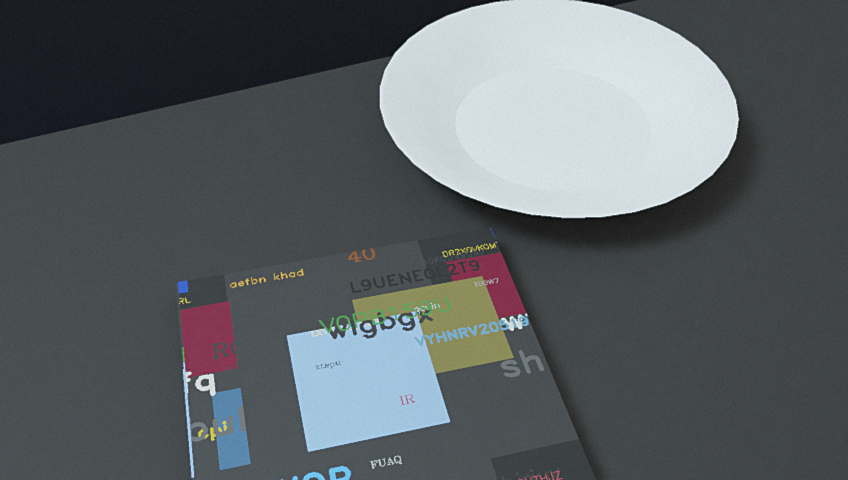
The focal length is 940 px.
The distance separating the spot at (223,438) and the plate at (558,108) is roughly 24.9 cm.
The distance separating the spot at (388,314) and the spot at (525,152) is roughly 12.8 cm.
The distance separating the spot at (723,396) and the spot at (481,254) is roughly 11.4 cm.
